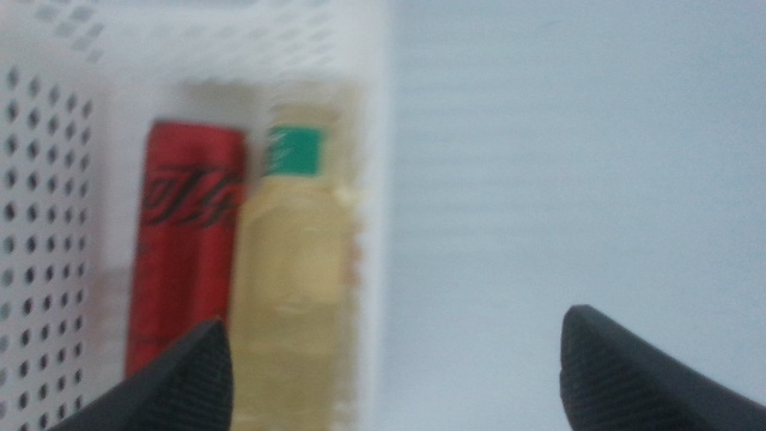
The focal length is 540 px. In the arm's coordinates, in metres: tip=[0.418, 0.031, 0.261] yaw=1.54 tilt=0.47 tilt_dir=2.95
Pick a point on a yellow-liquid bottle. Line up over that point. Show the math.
Yellow-liquid bottle: pixel (297, 275)
Where the gripper would land: (364, 299)
Gap right in the image ≈ -0.039 m
Gap up in the image ≈ 0.017 m
Image right, in the arm's axes = (cos(yaw), sin(yaw)) = (cos(1.54), sin(1.54)) = (0.031, 1.000)
Image up, in the arm's axes = (-sin(yaw), cos(yaw)) = (-1.000, 0.031)
Move = gap right · image right + gap up · image up = -0.039 · (0.031, 1.000) + 0.017 · (-1.000, 0.031) = (-0.018, -0.038) m
New position = tip + move = (0.418, 0.031) + (-0.018, -0.038) = (0.400, -0.007) m
Distance to move = √((-0.018)² + (-0.038)²) = 0.042 m
Lined up already (within 0.02 m)? 0.042 ≥ 0.02, so no
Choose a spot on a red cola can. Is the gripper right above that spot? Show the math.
Red cola can: pixel (186, 244)
Where the gripper would land: (364, 299)
Gap right in the image ≈ -0.096 m
Gap up in the image ≈ 0.036 m
Image right, in the arm's axes = (cos(yaw), sin(yaw)) = (cos(1.54), sin(1.54)) = (0.031, 1.000)
Image up, in the arm's axes = (-sin(yaw), cos(yaw)) = (-1.000, 0.031)
Move = gap right · image right + gap up · image up = -0.096 · (0.031, 1.000) + 0.036 · (-1.000, 0.031) = (-0.039, -0.095) m
New position = tip + move = (0.418, 0.031) + (-0.039, -0.095) = (0.379, -0.064) m
Distance to move = √((-0.039)² + (-0.095)²) = 0.103 m
Lined up (within 0.02 m)? 0.103 ≥ 0.02, so no
